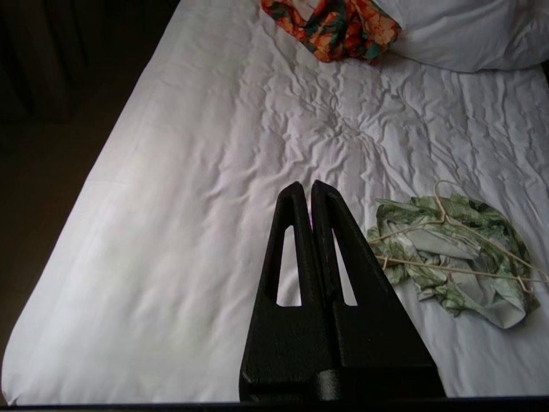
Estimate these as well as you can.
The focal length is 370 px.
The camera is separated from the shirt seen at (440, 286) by 27.0 in.
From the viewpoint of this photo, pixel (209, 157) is 30.0 in away.
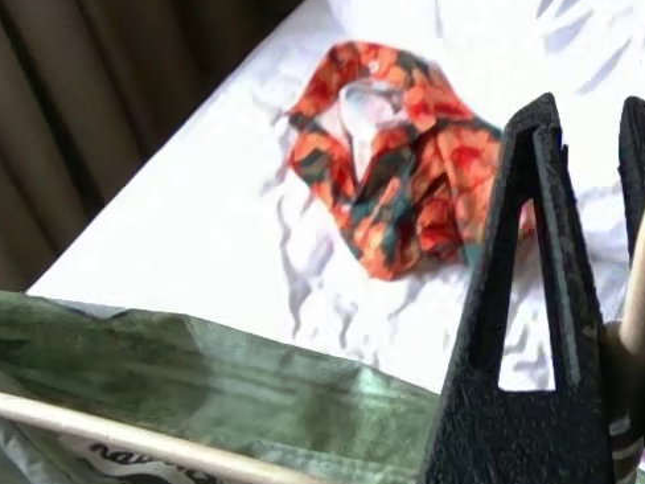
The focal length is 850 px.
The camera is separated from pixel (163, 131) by 84.9 in.
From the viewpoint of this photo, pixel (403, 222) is 41.3 in away.
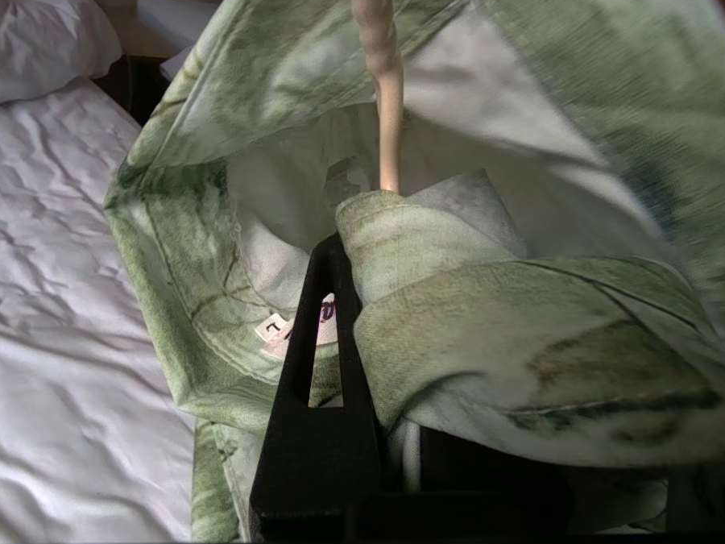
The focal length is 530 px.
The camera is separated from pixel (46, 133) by 30.5 in.
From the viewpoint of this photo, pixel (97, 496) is 15.3 in away.
